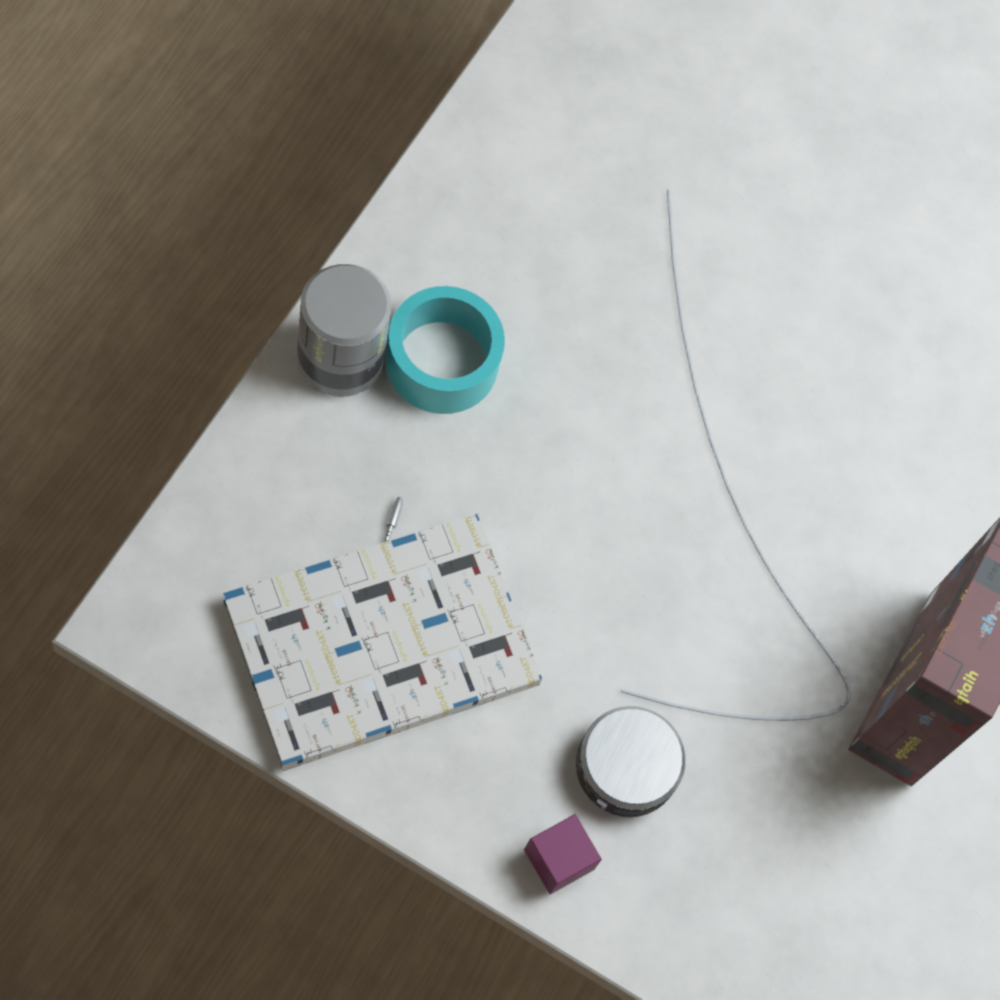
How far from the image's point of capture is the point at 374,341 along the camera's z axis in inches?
70.06

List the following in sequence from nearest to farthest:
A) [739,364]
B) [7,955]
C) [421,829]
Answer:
[421,829]
[739,364]
[7,955]

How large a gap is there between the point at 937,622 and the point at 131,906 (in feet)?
3.560

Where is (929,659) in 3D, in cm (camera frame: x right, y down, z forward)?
(31.8, 11.8, 162.0)

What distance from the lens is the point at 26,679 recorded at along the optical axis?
2485 millimetres

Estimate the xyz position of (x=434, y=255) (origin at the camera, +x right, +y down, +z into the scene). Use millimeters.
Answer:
(-58, -215, 1925)

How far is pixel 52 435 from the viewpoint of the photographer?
2.597 metres

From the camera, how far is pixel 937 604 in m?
1.765

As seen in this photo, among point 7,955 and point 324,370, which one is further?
point 7,955

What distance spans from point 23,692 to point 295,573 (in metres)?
0.808

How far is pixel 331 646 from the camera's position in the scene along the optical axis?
5.779ft

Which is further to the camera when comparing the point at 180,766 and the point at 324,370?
the point at 180,766

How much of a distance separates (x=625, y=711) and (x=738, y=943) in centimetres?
20.3

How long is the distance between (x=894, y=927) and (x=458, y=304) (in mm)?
629

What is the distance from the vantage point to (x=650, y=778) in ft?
5.694

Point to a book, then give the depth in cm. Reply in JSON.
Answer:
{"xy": [380, 641], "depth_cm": 176.8}

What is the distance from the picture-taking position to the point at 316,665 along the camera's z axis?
1754 millimetres

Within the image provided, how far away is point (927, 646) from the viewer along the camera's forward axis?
1.675 meters
